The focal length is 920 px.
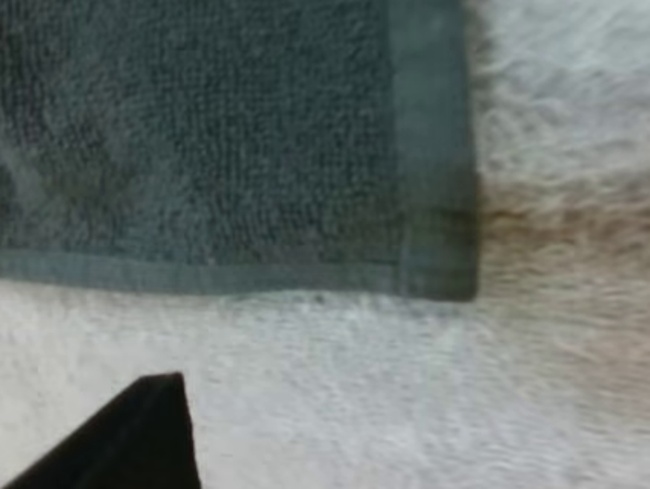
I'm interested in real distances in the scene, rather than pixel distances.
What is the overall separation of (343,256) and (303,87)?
3.4 centimetres

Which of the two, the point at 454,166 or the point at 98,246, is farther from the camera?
the point at 98,246

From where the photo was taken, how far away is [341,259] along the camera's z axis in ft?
0.61

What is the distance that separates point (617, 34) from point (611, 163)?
21mm

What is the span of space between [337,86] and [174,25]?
0.04 metres

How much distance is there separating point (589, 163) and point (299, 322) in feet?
0.23

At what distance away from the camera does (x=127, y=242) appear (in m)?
0.21

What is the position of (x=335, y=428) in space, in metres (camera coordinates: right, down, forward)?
(0.002, 0.039, 0.197)

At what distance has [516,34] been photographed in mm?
155

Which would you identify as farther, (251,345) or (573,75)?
(251,345)

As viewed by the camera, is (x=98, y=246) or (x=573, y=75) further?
(x=98, y=246)

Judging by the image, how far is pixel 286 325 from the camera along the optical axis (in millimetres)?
197

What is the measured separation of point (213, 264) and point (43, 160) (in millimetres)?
50

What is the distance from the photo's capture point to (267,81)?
18.2 cm

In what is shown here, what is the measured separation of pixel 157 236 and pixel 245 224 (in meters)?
0.03

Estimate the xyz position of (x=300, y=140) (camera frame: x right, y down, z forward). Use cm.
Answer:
(-0.5, -2.0, 18.2)

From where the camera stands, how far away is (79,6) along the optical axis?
20.3cm

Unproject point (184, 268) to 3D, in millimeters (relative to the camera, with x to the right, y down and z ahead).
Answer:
(-31, 5, 207)

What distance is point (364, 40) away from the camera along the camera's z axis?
16.9cm

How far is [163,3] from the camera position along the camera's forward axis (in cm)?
19.1

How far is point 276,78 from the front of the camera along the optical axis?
7.13 inches
